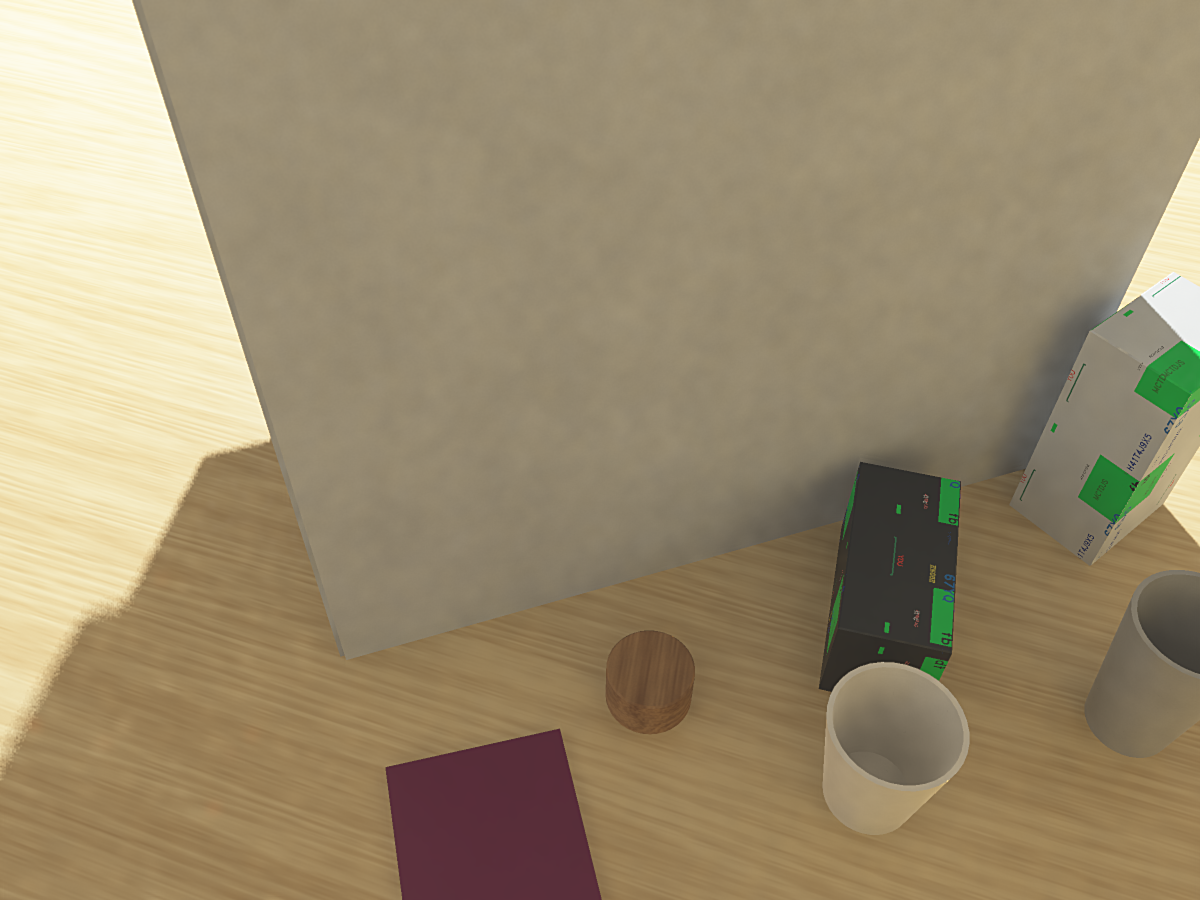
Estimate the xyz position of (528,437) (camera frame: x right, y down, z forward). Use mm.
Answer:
(-38, -7, 584)

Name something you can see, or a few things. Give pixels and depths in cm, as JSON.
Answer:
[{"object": "cup", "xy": [1143, 679], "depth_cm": 58.4}]

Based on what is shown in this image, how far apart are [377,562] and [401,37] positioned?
1.009 ft

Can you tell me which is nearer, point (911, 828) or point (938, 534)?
point (911, 828)

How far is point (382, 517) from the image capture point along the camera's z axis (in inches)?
23.29

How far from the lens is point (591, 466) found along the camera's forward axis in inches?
24.38

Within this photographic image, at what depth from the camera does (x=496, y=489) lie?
1.989 feet

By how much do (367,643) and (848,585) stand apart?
11.36 inches

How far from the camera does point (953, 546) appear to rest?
2.143ft

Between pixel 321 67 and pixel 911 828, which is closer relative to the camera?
pixel 321 67

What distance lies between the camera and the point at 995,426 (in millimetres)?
730

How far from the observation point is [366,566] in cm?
61.7

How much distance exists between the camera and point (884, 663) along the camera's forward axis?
1.929ft

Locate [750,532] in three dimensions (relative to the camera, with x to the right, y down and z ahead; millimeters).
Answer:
(99, 54, 725)

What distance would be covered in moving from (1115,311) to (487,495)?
40.1 centimetres

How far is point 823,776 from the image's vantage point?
2.014 feet

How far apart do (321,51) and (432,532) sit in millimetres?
289

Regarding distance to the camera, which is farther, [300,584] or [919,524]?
[300,584]
